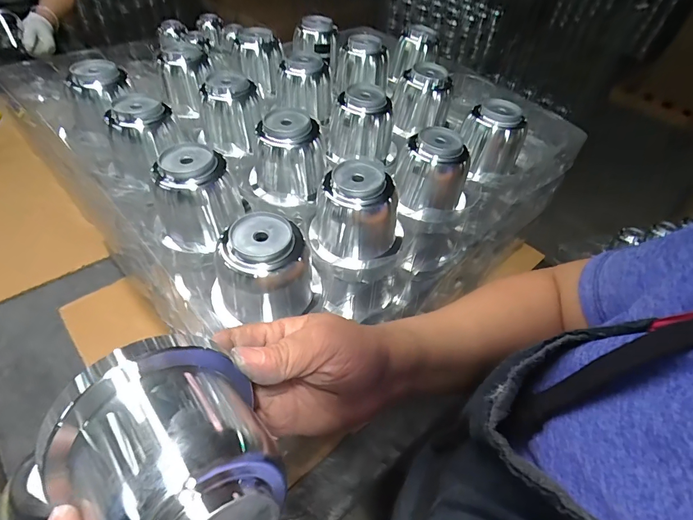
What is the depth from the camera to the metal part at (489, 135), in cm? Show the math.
Edges: (490, 98), (490, 180)
Physical size across the line of sight ~ 9.6 cm
Size in the image = 180 - 98 = 82 px
Focal length ~ 400 px
Distance = focal length * physical size / size in the image = 400 * 9.6 / 82 = 46.8 cm
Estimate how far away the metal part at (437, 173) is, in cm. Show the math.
Edges: (432, 126), (432, 209)
Physical size across the line of sight ~ 8.5 cm
Size in the image = 209 - 126 = 83 px
Distance = focal length * physical size / size in the image = 400 * 8.5 / 83 = 41.0 cm
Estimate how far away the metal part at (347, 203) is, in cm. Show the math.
Edges: (359, 159), (360, 261)
Physical size across the line of sight ~ 9.2 cm
Size in the image = sqrt((360 - 359)**2 + (261 - 159)**2) = 102 px
Distance = focal length * physical size / size in the image = 400 * 9.2 / 102 = 36.1 cm
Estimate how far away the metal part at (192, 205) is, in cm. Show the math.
Edges: (196, 143), (196, 253)
Physical size across the line of sight ~ 10.0 cm
Size in the image = 253 - 143 = 110 px
Distance = focal length * physical size / size in the image = 400 * 10.0 / 110 = 36.4 cm
